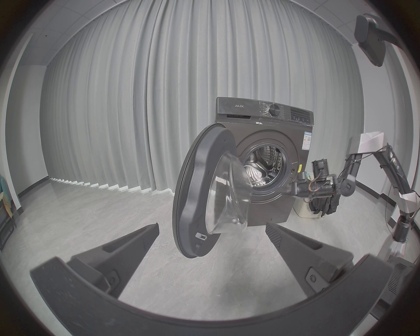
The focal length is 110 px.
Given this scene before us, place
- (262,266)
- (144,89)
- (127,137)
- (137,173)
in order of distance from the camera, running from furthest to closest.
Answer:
(137,173)
(127,137)
(144,89)
(262,266)

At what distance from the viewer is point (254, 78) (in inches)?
34.18

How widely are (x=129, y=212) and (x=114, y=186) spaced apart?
0.65 meters

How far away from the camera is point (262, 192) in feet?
2.21

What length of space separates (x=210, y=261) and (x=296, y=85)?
177.7 cm

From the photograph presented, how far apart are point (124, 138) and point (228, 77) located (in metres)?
1.22

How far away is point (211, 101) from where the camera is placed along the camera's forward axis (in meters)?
0.94

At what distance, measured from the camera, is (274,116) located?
0.51 m

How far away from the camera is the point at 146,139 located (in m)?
1.02

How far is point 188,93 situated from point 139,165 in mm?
889

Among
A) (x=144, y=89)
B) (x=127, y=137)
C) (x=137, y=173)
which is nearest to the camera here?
(x=144, y=89)

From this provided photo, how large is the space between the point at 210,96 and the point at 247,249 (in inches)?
48.53

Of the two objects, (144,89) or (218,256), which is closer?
(218,256)

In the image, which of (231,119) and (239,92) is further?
(239,92)

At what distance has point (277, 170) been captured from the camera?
2.386ft

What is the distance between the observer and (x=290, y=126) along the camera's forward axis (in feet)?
1.73

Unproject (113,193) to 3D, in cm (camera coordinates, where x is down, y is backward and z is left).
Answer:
(31.2, -114.5, 120.3)

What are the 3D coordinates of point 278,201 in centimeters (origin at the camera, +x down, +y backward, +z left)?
(23.1, -69.2, -47.5)

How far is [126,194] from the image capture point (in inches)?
44.91

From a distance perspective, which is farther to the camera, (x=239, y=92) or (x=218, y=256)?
(x=239, y=92)

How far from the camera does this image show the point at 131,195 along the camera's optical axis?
44.96 inches

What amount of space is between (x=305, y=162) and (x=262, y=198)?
36.9 centimetres

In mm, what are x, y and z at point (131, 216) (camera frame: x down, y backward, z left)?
(432, -834, 679)
